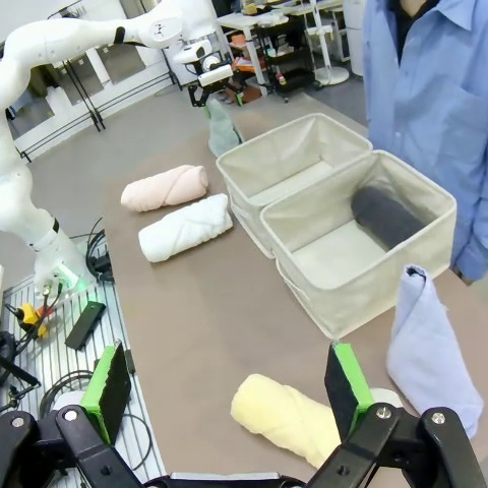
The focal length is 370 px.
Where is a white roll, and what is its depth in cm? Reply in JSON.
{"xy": [194, 224], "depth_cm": 79.2}
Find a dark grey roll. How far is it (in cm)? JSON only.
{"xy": [379, 214], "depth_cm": 64.3}
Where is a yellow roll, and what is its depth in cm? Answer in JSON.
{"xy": [298, 424], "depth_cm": 43.9}
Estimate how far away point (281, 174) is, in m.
0.874
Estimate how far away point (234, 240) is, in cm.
81.2
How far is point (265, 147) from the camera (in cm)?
81.9
